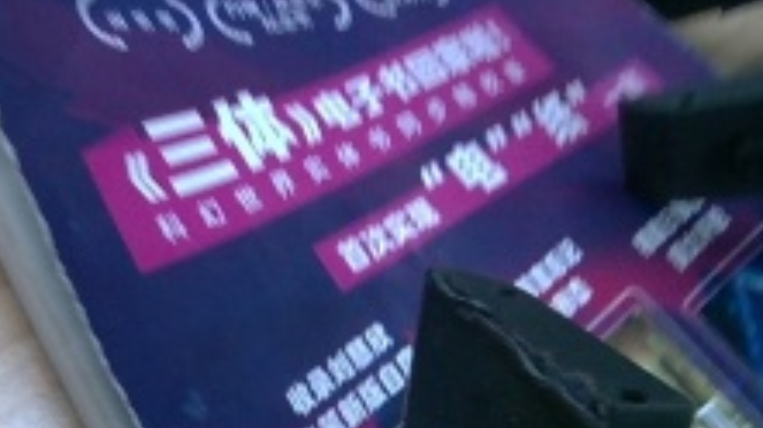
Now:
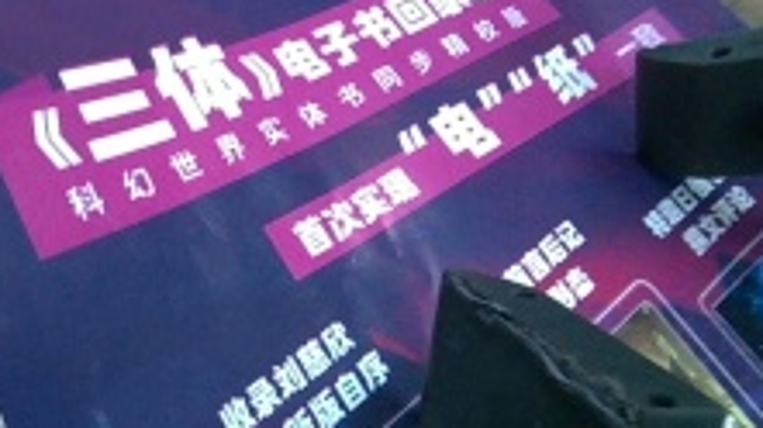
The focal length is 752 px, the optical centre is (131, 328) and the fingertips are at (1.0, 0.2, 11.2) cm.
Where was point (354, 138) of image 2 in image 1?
[384, 175]
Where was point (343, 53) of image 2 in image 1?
[371, 104]
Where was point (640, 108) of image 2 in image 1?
[625, 145]
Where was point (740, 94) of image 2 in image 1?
[706, 133]
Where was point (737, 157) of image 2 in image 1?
[711, 186]
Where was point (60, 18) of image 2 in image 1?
[141, 81]
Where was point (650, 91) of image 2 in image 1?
[631, 131]
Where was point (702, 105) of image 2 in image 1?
[675, 142]
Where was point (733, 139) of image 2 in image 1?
[705, 171]
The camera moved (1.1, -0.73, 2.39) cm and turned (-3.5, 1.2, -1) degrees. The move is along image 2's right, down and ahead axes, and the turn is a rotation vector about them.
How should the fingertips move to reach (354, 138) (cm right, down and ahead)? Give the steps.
In image 1: (384, 175)
Lens distortion: small
Corrected for the turn = (384, 175) rotated by (3.5, -1.2, 1) degrees = (373, 132)
Shift in x = 373 - 354 = 19 px
Pixels from centre = 373 - 131 = 242 px
Depth = (focal length · move right - pixels from centre · move ahead) / shift = (752 · 1.1 - 242 · 2.39) / 19 = (827.2 - 578.38) / 19 = 248.82 / 19 = 13.1 cm
Right of the camera = (x - centre x) · depth / focal length = (354 - 131) · 13.1 / 752 = 3.9 cm
Down from the camera = (y - centre y) · depth / focal length = (138 - 328) · 13.1 / 752 = -3.3 cm
From the fingertips = (right, down, depth) - fingertips = (3.9, -3.3, 13.1) - (1.0, 0.2, 11.2) = (2.9, -3.5, 1.9) cm
Would closing now pinch that exact spot? no
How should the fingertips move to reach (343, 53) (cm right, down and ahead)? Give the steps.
In image 1: (371, 104)
Lens distortion: small
Corrected for the turn = (371, 104) rotated by (3.5, -1.2, 1) degrees = (363, 59)
Shift in x = 363 - 343 = 20 px
Pixels from centre = 363 - 131 = 232 px
Depth = (focal length · move right - pixels from centre · move ahead) / shift = (752 · 1.1 - 232 · 2.39) / 20 = (827.2 - 554.48) / 20 = 272.72 / 20 = 13.6 cm
Right of the camera = (x - centre x) · depth / focal length = (343 - 131) · 13.6 / 752 = 3.8 cm
Down from the camera = (y - centre y) · depth / focal length = (53 - 328) · 13.6 / 752 = -5.0 cm
From the fingertips = (right, down, depth) - fingertips = (3.8, -5.0, 13.6) - (1.0, 0.2, 11.2) = (2.8, -5.2, 2.4) cm
Would closing now pinch that exact spot? no
